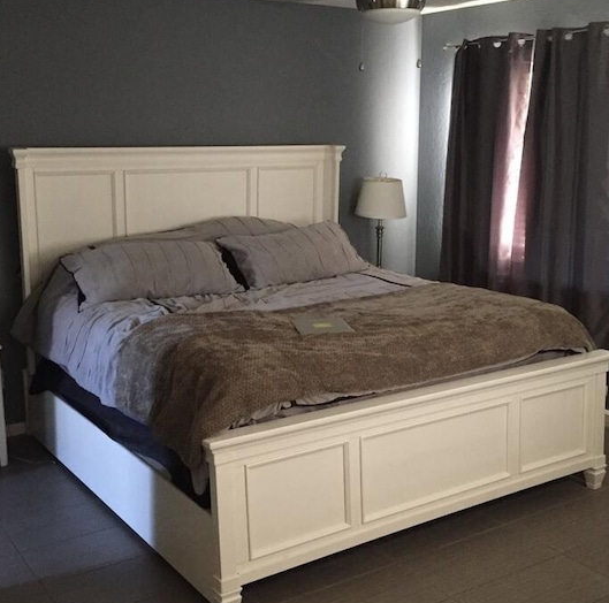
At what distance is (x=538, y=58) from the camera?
4.21m

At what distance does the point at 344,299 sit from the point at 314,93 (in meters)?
1.56

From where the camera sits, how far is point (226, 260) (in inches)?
164

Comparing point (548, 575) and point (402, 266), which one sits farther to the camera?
point (402, 266)

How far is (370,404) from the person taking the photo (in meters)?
2.87

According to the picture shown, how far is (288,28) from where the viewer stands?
4.66m

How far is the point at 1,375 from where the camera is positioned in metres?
3.88

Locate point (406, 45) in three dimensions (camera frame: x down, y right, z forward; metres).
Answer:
(-1.50, 0.60, 5.08)

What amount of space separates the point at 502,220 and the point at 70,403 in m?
2.39

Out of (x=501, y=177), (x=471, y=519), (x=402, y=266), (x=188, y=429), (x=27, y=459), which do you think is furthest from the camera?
(x=402, y=266)

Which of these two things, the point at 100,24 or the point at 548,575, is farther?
the point at 100,24

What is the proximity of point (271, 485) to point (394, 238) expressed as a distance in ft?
9.27

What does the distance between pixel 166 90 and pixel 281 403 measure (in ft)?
7.23

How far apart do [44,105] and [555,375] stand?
2.57m

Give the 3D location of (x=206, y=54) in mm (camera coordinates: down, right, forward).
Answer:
(-1261, -500, 4420)

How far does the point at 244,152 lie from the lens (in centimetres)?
455

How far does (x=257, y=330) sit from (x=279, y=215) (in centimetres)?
172

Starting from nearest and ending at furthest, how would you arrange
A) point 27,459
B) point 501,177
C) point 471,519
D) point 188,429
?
point 188,429 < point 471,519 < point 27,459 < point 501,177

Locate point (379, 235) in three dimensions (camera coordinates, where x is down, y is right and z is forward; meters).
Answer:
(-0.38, 0.43, 4.98)

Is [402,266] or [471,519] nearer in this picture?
[471,519]

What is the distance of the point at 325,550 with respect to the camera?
283 cm

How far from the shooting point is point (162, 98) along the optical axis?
4.32 meters

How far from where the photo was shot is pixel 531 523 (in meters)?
3.22
